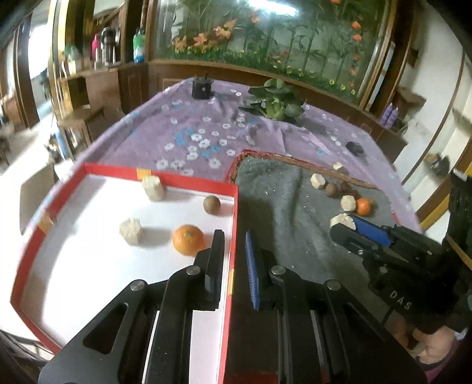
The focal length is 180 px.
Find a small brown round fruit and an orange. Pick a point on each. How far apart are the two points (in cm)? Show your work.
Small brown round fruit: at (212, 204), depth ≈ 22.4 cm
Orange: at (187, 237), depth ≈ 17.5 cm
Gap across the image ≈ 3.7 cm
Depth gap = 22.4 - 17.5 = 4.9 cm
Straight-line distance = sqrt(gap across the image^2 + depth gap^2) = sqrt(3.7^2 + 4.9^2) = 6.1 cm
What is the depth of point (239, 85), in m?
0.651
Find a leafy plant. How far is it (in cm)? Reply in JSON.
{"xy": [276, 100], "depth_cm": 43.6}
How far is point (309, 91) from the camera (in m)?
1.162
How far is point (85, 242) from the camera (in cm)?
16.4
